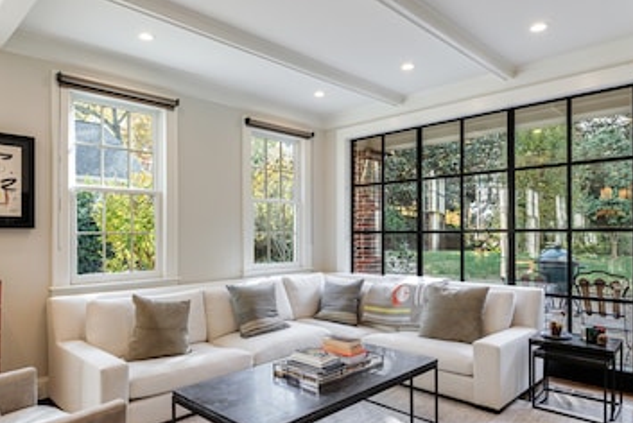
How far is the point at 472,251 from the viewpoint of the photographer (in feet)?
15.4

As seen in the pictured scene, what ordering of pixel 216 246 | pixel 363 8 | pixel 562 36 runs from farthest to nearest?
pixel 216 246 → pixel 562 36 → pixel 363 8

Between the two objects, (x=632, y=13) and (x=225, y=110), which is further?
(x=225, y=110)

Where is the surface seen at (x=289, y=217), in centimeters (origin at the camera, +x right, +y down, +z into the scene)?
(-34, 9, 545)

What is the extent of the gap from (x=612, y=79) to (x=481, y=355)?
2407 mm

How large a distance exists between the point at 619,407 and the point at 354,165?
3487mm

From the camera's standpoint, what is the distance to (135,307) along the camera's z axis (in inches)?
127

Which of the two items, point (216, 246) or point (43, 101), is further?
point (216, 246)

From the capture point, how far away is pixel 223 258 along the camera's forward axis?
455 cm

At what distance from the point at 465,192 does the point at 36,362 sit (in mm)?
4085

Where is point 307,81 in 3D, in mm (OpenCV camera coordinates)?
(-109, -1211, 4445)

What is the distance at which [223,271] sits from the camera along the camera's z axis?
455 cm

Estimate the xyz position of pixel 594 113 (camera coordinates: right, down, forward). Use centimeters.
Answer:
(228, -80, 409)

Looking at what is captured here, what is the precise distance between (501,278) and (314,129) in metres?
2.69

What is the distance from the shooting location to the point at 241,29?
3.39 meters

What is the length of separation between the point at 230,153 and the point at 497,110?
2.59 metres

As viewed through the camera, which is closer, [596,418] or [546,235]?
[596,418]

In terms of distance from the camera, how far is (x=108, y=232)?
3.78 m

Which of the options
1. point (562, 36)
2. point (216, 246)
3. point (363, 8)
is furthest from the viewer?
point (216, 246)

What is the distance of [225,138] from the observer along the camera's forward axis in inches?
182

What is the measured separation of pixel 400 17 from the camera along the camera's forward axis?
3202 millimetres

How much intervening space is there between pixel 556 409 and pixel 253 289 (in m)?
2.48

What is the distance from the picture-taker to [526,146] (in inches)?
174
